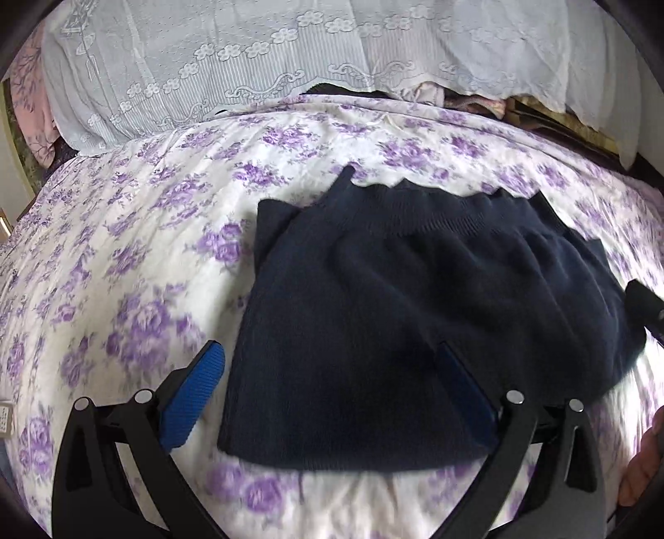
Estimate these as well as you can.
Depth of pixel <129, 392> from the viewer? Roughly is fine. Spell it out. One hundred one millimetres
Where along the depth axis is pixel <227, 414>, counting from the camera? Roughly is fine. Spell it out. One hundred five millimetres
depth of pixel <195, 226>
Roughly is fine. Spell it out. One hundred ninety-six millimetres
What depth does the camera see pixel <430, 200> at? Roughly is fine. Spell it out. Two hundred three millimetres
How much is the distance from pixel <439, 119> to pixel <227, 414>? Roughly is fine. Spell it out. Four hundred thirty-nine millimetres
